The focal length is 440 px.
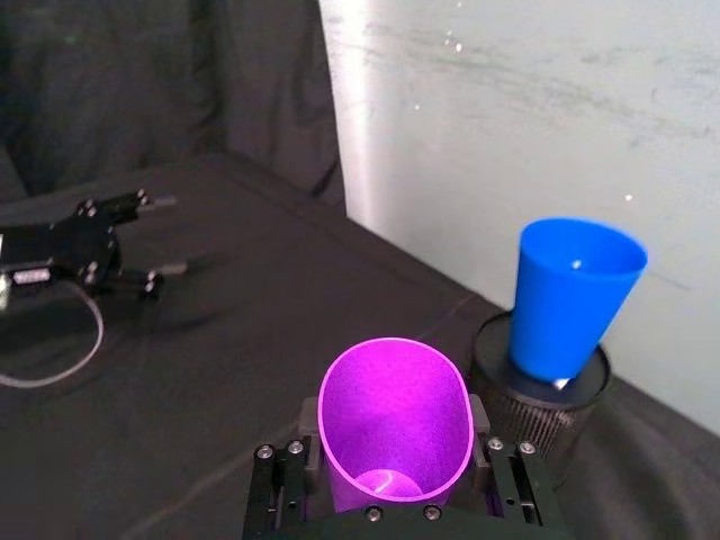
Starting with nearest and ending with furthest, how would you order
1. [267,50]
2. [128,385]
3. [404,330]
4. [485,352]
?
[485,352], [128,385], [404,330], [267,50]

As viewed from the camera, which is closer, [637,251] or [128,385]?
[637,251]

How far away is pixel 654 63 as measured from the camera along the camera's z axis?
0.506 metres

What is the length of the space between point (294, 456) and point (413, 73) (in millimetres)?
800

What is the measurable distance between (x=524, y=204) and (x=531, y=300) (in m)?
0.525

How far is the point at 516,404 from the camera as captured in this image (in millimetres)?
259

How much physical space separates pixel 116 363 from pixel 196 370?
2.99 inches

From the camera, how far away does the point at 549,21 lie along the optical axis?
0.582 meters

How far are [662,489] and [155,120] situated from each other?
83.6cm

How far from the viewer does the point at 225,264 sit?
0.534 m

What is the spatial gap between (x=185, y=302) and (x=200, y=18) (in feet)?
1.709

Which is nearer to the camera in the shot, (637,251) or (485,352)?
(637,251)

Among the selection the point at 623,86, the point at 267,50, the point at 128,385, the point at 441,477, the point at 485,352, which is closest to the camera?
the point at 441,477

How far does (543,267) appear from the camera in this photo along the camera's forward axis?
222 millimetres

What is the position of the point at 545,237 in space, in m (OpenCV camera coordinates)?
(0.112, -0.020, 0.267)

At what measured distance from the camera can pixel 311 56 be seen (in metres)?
0.815

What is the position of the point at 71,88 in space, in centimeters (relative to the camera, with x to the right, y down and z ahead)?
(-44.5, -28.2, 67.8)

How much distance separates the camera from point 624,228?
603 millimetres

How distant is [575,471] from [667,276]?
39.1 cm

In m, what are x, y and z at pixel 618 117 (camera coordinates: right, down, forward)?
(0.329, -0.195, 0.557)

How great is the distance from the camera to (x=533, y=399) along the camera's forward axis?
254 mm

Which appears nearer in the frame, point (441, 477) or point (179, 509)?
point (441, 477)

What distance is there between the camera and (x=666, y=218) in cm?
55.7
